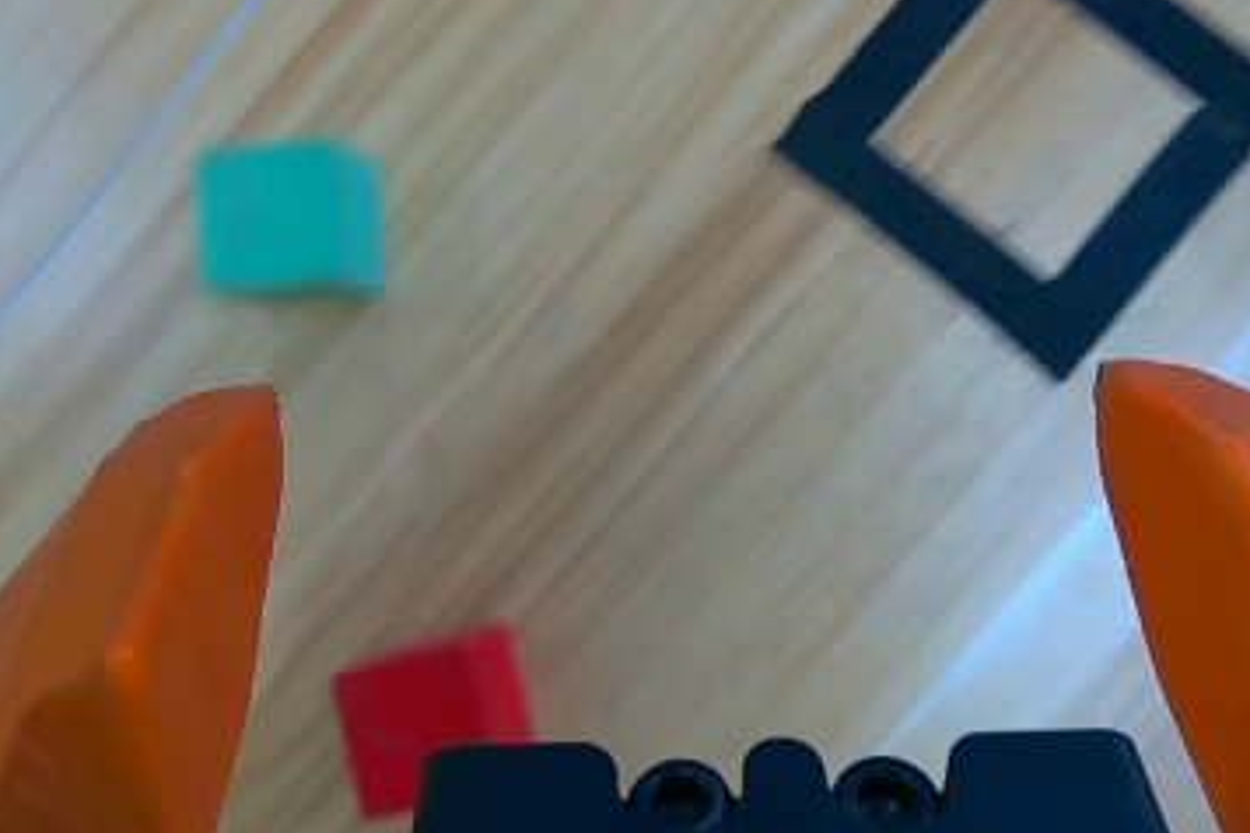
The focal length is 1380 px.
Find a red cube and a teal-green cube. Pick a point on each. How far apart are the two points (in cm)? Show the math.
Red cube: at (442, 694), depth ≈ 35.7 cm
Teal-green cube: at (285, 211), depth ≈ 37.6 cm
Gap across the image ≈ 13.5 cm
Depth gap = 37.6 - 35.7 = 1.9 cm
Straight-line distance = sqrt(gap across the image^2 + depth gap^2) = sqrt(13.5^2 + 1.9^2) = 13.6 cm
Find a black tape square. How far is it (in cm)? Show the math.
Position in the image: (1055, 316)
Edge pixels: (896, 8), (1179, 237)
Size in pixels = sqrt((1179 - 896)^2 + (237 - 8)^2) = 364 px
Actual size ≈ 10.0 cm
Depth = focal length * actual size / size in pixels = 1380 * 10.0 / 364 = 37.9 cm
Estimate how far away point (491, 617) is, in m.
0.398
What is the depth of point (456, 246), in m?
0.408
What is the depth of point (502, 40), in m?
0.410
